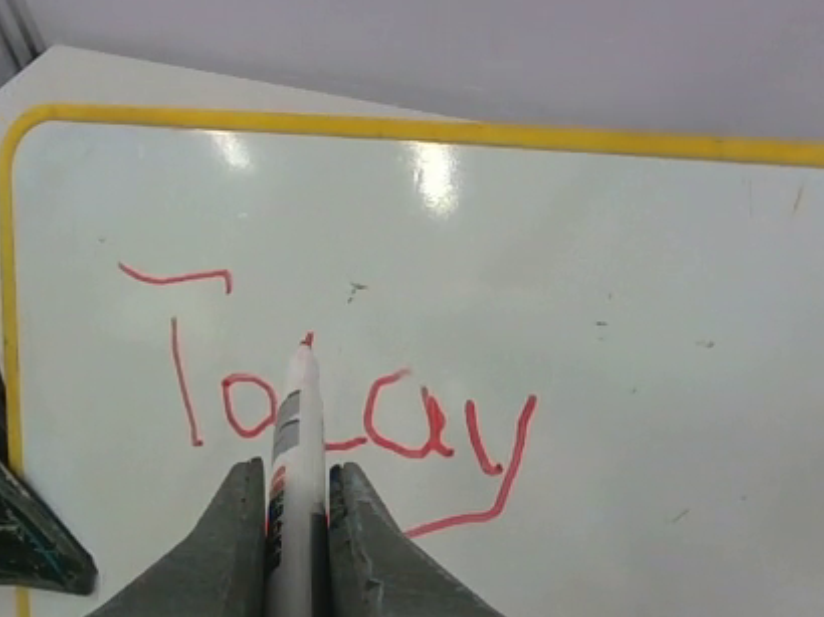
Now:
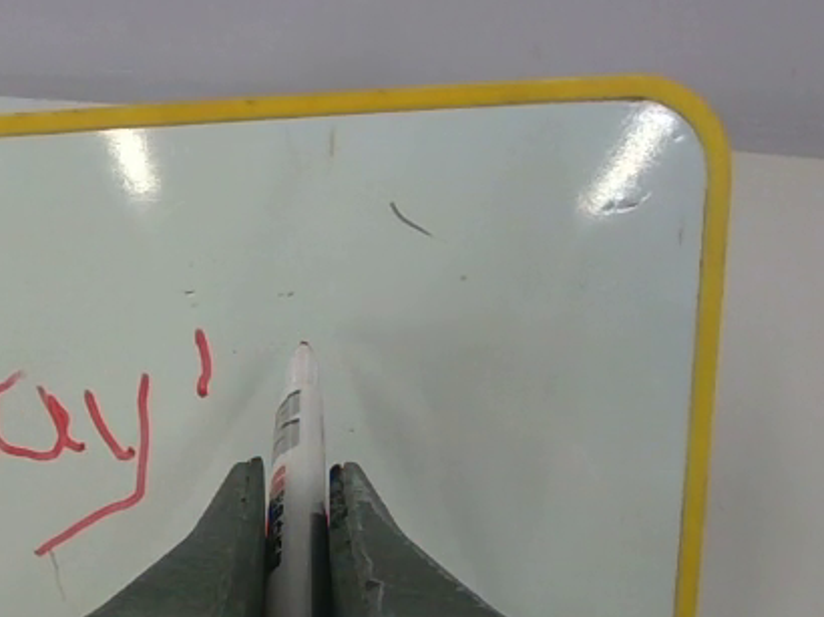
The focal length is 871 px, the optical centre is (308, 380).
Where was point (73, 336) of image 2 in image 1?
[470, 345]
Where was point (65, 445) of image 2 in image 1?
[434, 447]
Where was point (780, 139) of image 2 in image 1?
out of view
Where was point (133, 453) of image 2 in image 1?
[501, 469]
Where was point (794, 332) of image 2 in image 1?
out of view
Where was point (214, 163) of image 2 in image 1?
[661, 199]
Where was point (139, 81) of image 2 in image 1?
[488, 101]
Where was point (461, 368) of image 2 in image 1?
out of view
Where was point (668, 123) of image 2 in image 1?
out of view
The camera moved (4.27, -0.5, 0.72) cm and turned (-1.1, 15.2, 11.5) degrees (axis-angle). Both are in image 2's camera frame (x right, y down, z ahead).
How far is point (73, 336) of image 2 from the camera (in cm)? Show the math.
Same point in image 1: (470, 345)
Lens distortion: small
Without the rotation = (470, 345) rotated by (1.1, -15.2, -11.5) degrees = (227, 321)
Disparity in x = 227 - 73 = 154 px
Pixels from centre = 227 - 308 = -81 px
Depth = (focal length * move right - pixels from centre * move ahead) / disparity = (871 * 4.27 - (-81) * 0.72) / 154 = (3719.17 - (-58.32)) / 154 = 3777.49 / 154 = 24.5 cm
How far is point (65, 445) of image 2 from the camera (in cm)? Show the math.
Same point in image 1: (434, 447)
Lens distortion: small
Without the rotation = (434, 447) rotated by (1.1, -15.2, -11.5) degrees = (212, 427)
Disparity in x = 212 - 65 = 147 px
Pixels from centre = 212 - 308 = -96 px
Depth = (focal length * move right - pixels from centre * move ahead) / disparity = (871 * 4.27 - (-96) * 0.72) / 147 = (3719.17 - (-69.12)) / 147 = 3788.29 / 147 = 25.8 cm
